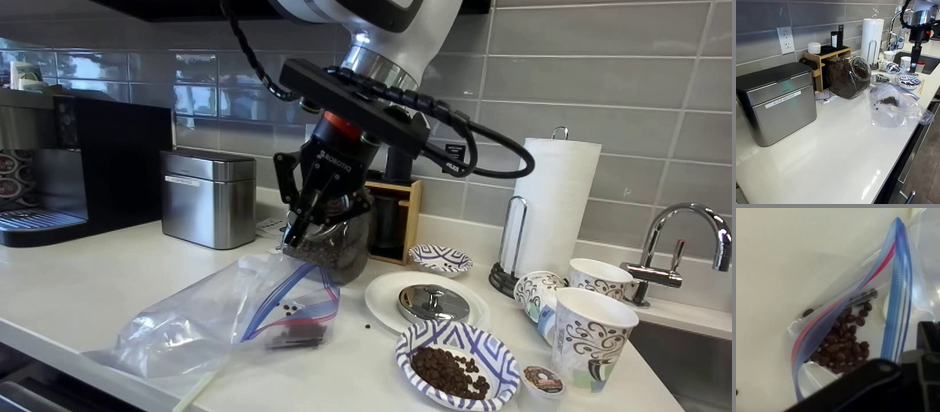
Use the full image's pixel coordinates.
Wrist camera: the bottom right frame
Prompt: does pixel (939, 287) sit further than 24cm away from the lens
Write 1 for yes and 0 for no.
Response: 1

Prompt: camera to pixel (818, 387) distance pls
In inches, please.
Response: 13.2in

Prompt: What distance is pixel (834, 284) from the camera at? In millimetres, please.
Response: 316mm

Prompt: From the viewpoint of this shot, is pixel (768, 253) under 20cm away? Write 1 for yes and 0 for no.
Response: 0

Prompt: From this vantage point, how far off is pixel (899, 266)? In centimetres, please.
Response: 24.6cm

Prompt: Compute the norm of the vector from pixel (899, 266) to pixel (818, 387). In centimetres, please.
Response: 15.3cm

